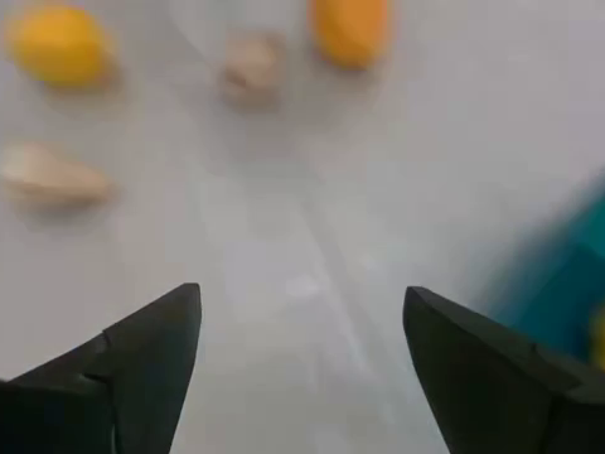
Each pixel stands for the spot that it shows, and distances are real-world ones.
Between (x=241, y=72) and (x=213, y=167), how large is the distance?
0.061 m

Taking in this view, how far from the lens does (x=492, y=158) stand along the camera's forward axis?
10.95 inches

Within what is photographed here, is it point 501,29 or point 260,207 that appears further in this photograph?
point 501,29

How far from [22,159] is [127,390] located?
0.214m

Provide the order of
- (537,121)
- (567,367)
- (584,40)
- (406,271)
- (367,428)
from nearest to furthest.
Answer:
(567,367)
(367,428)
(406,271)
(537,121)
(584,40)

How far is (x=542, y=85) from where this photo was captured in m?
0.300

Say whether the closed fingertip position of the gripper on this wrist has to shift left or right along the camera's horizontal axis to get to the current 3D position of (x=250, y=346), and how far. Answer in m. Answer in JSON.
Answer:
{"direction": "left", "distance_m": 0.031}

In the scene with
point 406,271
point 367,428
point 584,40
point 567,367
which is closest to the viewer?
point 567,367

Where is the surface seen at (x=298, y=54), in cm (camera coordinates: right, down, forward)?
(-0.4, -12.5, 30.0)

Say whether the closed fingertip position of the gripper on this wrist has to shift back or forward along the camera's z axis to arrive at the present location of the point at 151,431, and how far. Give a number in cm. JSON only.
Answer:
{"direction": "back", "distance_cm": 3.8}

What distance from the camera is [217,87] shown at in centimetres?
28.7

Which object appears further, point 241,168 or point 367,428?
point 241,168

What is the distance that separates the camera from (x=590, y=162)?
281mm

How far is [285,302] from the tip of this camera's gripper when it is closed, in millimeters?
131

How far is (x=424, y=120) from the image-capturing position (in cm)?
28.5

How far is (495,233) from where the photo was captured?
0.260m

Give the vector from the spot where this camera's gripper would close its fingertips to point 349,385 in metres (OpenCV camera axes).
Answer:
(0.024, 0.066, 0.115)

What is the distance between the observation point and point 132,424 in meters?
0.063

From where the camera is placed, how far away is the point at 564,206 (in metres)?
0.269

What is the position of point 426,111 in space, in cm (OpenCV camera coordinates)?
(8.4, -7.9, 28.8)

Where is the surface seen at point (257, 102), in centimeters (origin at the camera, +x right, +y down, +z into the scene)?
(-3.2, -8.6, 28.4)

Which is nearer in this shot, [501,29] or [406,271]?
[406,271]

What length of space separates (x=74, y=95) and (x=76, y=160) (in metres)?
0.054

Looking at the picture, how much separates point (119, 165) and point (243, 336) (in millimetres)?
138

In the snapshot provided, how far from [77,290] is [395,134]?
0.735 feet

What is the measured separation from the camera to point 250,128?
277mm

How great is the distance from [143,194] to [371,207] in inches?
5.70
